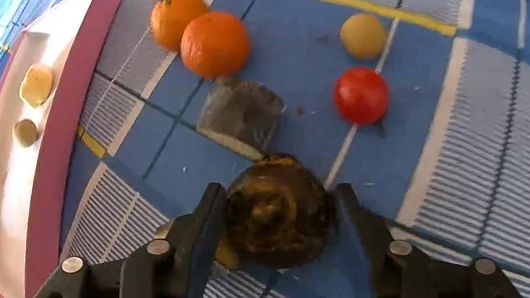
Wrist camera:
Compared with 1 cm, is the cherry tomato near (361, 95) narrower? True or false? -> false
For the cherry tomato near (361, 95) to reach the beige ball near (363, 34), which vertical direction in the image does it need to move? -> up
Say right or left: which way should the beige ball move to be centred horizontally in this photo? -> left
